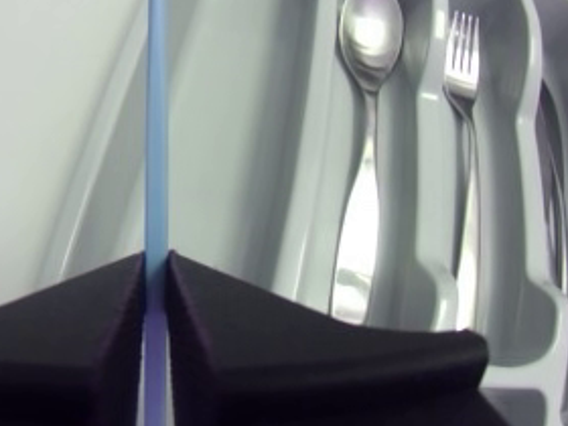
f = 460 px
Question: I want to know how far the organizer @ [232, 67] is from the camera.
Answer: 25.0cm

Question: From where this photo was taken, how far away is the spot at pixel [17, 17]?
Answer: 24.8cm

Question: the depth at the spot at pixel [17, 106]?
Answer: 22.4cm

